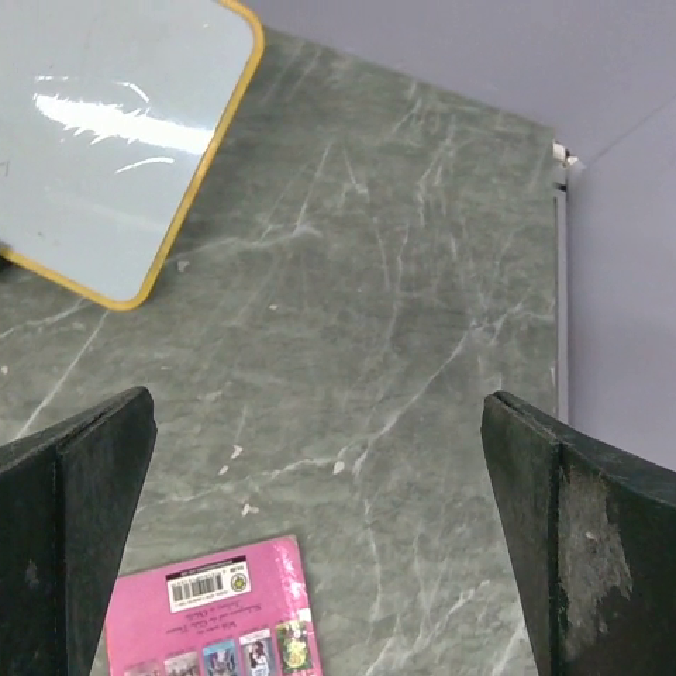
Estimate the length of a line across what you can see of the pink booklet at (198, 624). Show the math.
Real size ≈ 12.7 cm
Endpoints: (107, 641), (308, 605)
Size in the image = √((308 - 107)² + (641 - 605)²) = 204 px
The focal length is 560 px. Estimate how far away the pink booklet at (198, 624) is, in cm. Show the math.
Depth = focal length × real size / size in the image = 560 × 12.7 / 204 = 34.9 cm
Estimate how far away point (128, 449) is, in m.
0.129
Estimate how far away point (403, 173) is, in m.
0.512
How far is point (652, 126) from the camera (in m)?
0.522
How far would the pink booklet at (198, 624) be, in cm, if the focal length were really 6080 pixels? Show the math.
Depth = focal length × real size / size in the image = 6080 × 12.7 / 204 = 378.5 cm
